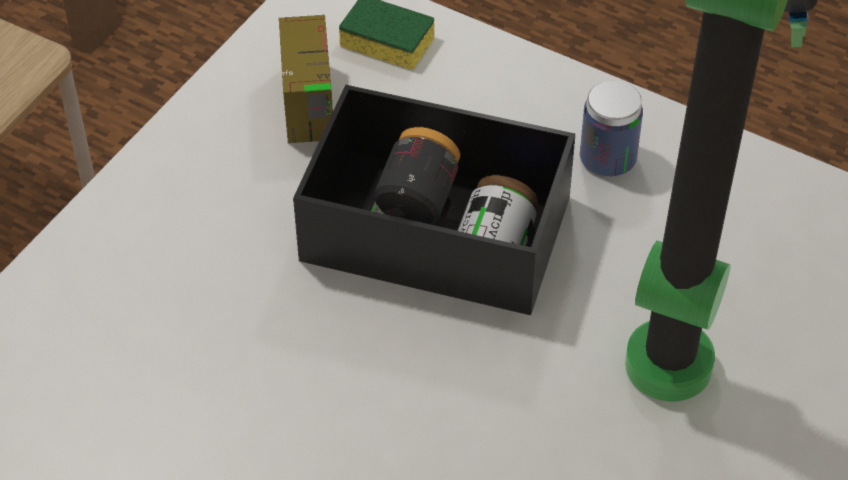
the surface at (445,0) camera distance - 3.91 m
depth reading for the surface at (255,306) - 2.17 m
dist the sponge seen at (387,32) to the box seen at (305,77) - 0.19 m
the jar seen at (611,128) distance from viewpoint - 2.23 m
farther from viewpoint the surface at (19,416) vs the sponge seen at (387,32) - the sponge seen at (387,32)
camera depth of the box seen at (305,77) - 2.28 m
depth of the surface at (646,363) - 2.07 m
